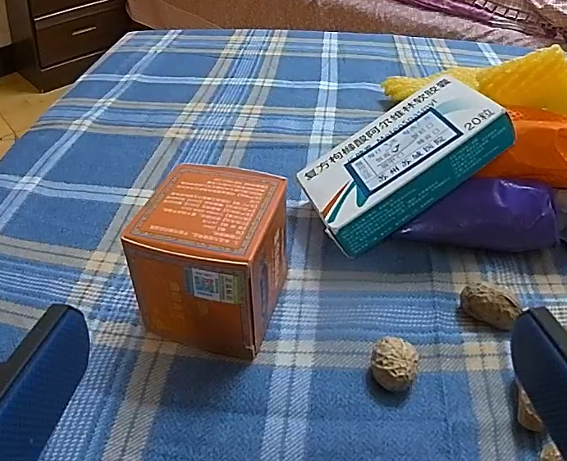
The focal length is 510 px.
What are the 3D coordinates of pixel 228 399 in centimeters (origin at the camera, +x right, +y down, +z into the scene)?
(-1.8, 5.5, 15.7)

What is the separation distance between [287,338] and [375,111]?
194mm

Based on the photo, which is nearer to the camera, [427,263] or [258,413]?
[258,413]

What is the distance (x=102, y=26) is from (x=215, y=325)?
1.83m

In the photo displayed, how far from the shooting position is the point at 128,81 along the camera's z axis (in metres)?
0.36

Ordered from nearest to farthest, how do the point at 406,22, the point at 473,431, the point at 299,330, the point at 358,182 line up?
the point at 473,431
the point at 299,330
the point at 358,182
the point at 406,22

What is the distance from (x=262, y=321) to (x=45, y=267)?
0.10 metres

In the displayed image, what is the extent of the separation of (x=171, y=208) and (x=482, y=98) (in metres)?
0.14

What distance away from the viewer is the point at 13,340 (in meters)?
0.17

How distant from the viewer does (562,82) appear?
21.7 cm

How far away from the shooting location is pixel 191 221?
0.521ft

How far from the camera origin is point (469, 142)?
0.626 feet

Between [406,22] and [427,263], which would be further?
[406,22]

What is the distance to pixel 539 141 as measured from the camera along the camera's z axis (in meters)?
0.20

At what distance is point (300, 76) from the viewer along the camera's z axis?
14.52 inches

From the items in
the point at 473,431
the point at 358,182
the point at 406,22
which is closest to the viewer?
the point at 473,431

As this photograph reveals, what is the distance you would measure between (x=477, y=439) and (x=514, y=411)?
0.058 ft

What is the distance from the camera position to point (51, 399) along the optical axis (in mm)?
90

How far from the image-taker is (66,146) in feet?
0.93

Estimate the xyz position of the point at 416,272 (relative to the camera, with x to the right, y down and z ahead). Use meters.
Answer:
(0.054, 0.018, 0.203)

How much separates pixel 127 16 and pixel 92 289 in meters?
1.82

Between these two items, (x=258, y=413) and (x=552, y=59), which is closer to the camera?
(x=258, y=413)

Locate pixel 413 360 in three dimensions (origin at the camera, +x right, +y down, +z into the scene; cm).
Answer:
(4.1, 4.3, 15.7)
